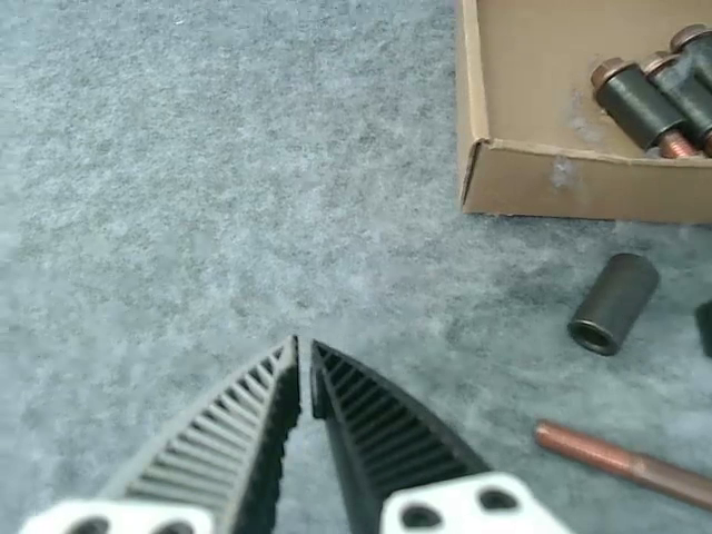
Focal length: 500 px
The sleeve at pixel (615, 303) has a depth from the camera of 16.3 centimetres.
Relative to the camera, the bolt at pixel (622, 462) sits at a depth of 14.7 centimetres.
Between the surface at (522, 411) and the surface at (1, 79), the one closer to the camera is the surface at (522, 411).
Relative to the camera, the surface at (336, 516) sits at a depth of 15.4 centimetres.
The bolt at pixel (622, 462) lies at a distance from the box at pixel (555, 183) of about 8.9 centimetres.
The camera sees the box at pixel (555, 183) at a depth of 17.0 centimetres.
Of the surface at (632, 510) and the surface at (32, 21), nearest the camera position is the surface at (632, 510).
